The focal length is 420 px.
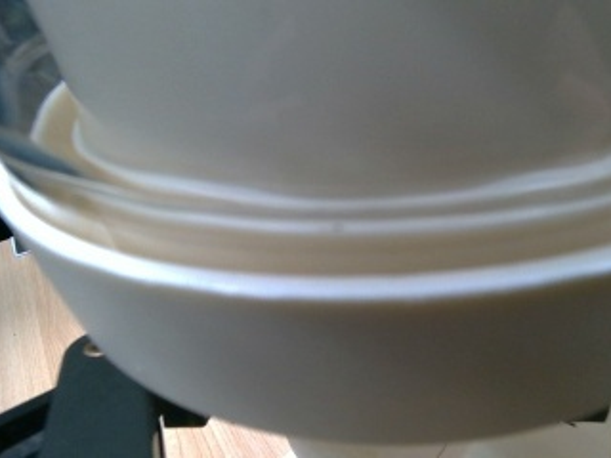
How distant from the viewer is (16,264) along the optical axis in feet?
1.194

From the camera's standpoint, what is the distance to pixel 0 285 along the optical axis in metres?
0.341

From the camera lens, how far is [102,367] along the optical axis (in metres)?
0.069

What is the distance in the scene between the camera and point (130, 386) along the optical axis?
0.065 m

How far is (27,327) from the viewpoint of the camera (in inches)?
11.78

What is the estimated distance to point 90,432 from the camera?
5.8cm

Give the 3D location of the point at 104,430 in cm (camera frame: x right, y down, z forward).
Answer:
(-2.7, 2.7, 5.8)

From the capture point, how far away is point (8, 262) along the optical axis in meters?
0.367

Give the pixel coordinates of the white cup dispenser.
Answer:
[361, 363]

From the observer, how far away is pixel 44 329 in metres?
0.297
